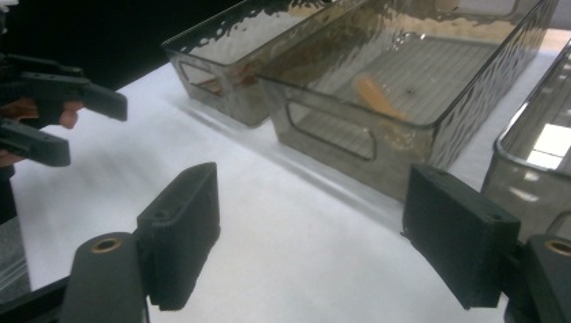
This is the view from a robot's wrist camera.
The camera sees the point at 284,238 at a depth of 8.7 in.
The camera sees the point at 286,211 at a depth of 9.4 in.
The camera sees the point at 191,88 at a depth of 15.0 in.
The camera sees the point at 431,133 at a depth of 6.5 in.
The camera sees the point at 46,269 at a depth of 9.7 in.
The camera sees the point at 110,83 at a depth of 22.3 in.
